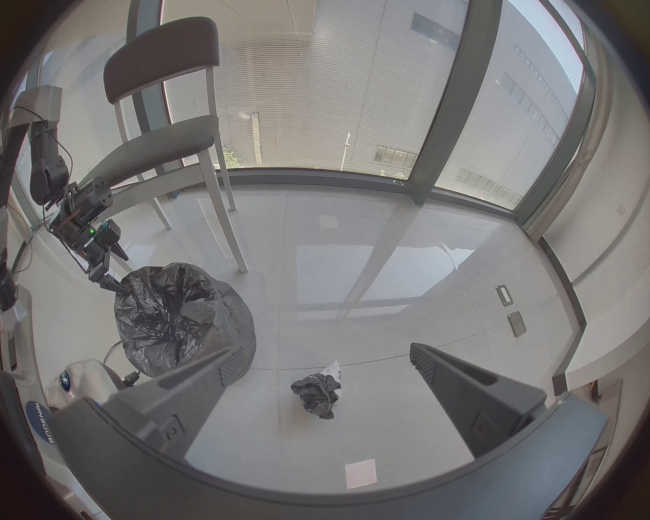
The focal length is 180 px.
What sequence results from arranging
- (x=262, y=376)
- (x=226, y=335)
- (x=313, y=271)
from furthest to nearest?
(x=313, y=271) > (x=262, y=376) > (x=226, y=335)

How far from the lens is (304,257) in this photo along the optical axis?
2.164 ft

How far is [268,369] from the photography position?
42.1 cm

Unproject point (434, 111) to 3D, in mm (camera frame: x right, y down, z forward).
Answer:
(603, -811, 683)

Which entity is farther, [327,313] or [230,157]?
[230,157]

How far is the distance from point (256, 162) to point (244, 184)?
0.142 metres

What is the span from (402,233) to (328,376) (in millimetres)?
710

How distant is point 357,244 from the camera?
28.73 inches

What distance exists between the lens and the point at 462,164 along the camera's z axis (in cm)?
91.4

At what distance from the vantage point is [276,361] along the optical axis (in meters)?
0.437

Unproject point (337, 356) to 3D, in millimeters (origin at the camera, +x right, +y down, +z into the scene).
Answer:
(35, 276, 463)

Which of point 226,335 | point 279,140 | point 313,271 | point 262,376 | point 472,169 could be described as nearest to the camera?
point 226,335

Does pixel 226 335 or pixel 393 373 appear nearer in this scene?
pixel 226 335

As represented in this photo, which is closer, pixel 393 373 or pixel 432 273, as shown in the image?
pixel 393 373

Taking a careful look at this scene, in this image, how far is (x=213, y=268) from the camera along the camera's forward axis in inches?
22.80

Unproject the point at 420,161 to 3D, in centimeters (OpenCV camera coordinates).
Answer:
(58.2, -59.2, 90.0)

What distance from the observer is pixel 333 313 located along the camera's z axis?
540 millimetres

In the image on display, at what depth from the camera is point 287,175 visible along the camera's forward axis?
0.898m

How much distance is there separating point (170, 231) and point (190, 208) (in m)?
0.166

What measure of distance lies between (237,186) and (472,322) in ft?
4.395

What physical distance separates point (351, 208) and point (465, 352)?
0.811m

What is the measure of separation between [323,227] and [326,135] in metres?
0.512

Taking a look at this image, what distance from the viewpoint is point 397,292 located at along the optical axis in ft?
2.011
